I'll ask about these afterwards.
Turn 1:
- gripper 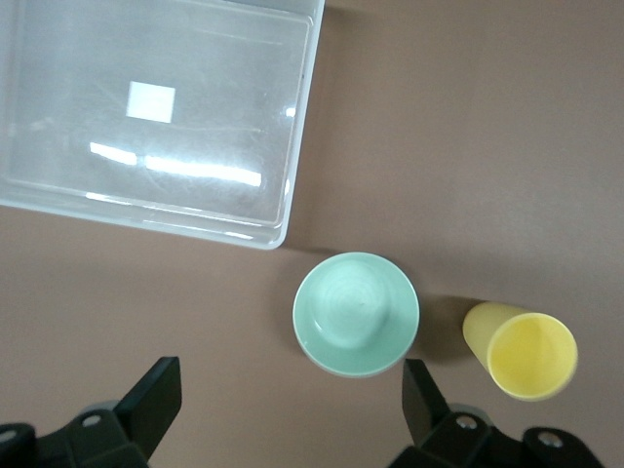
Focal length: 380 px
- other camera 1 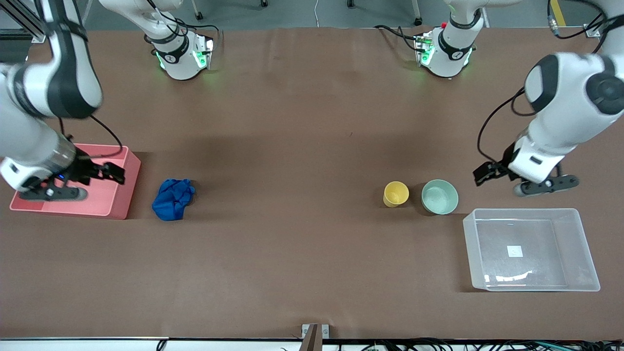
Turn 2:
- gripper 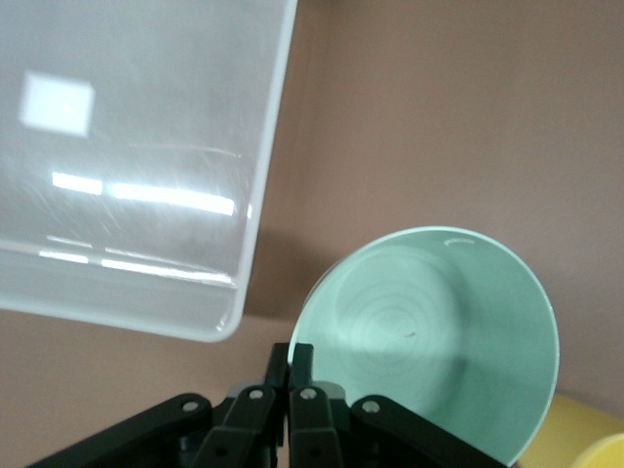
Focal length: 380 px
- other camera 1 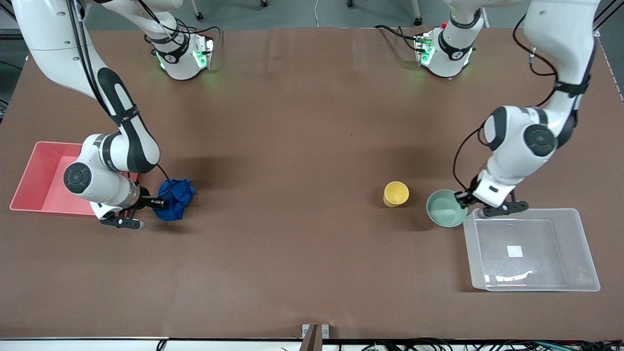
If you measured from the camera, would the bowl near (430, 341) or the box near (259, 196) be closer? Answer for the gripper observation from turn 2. the bowl
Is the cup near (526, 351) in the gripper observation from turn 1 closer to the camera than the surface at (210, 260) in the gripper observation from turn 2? no
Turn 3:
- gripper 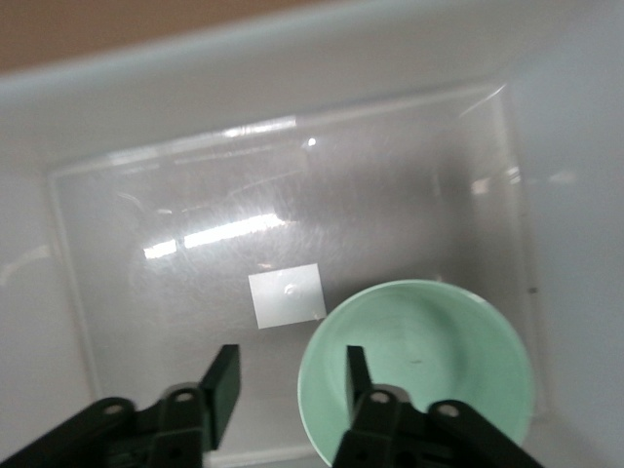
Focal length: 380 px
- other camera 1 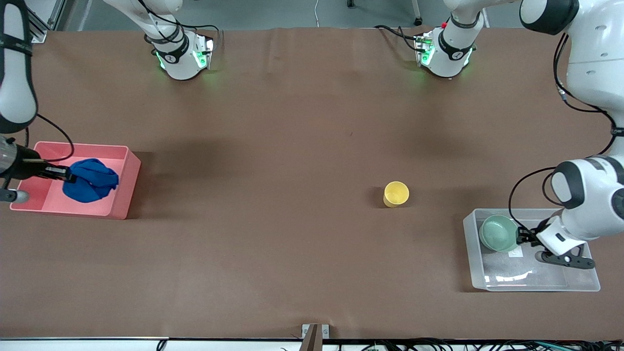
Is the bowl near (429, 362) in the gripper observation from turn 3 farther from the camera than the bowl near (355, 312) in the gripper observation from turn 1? no
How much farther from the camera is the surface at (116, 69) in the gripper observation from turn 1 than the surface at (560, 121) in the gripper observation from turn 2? 9.1 centimetres
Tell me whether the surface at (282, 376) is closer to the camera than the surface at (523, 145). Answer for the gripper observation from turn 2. yes
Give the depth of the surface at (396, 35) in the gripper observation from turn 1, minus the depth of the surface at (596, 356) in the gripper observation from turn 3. 18.9 centimetres
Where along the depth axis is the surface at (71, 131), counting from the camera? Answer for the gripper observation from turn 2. 26.7 centimetres
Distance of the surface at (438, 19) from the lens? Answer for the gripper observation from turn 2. 28.2 centimetres
